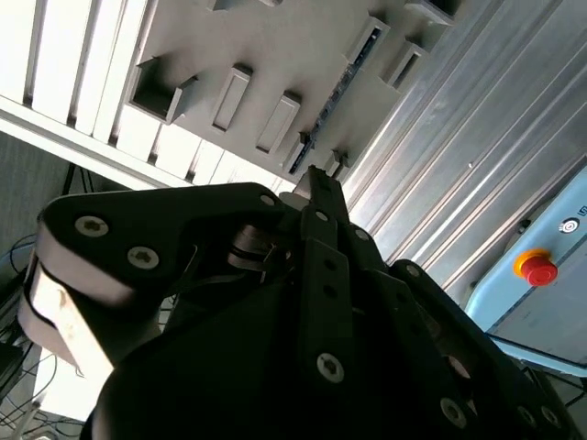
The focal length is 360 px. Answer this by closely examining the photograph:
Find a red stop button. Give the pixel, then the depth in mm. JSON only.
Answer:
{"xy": [537, 269], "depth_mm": 344}

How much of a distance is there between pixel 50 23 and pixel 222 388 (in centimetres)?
35.5

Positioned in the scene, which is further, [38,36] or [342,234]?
[38,36]

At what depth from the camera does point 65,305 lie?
2.91 inches

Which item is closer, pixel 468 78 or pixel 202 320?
pixel 202 320

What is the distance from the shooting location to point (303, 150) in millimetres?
321

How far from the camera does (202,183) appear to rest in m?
0.38

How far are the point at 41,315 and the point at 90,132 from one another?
0.31m

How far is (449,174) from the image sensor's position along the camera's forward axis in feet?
1.17

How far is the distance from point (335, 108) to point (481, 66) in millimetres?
127

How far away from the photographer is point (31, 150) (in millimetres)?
1262

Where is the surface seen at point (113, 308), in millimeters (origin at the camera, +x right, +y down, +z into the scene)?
(-36, 18, 72)

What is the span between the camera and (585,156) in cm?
34.4

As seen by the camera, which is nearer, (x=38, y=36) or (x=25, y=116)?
(x=38, y=36)

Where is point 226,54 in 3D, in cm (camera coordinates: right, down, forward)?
(-5.5, -13.5, 29.9)

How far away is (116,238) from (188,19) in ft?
0.88

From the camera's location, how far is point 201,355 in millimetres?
65

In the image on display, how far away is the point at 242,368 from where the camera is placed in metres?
0.07
